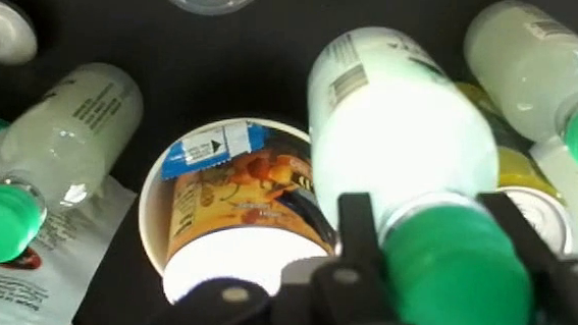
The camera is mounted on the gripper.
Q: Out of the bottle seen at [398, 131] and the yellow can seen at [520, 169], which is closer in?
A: the bottle
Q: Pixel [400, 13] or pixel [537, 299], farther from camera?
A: pixel [400, 13]
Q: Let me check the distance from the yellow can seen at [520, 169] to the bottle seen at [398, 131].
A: about 14.1cm
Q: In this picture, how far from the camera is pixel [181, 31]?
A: about 42.1cm
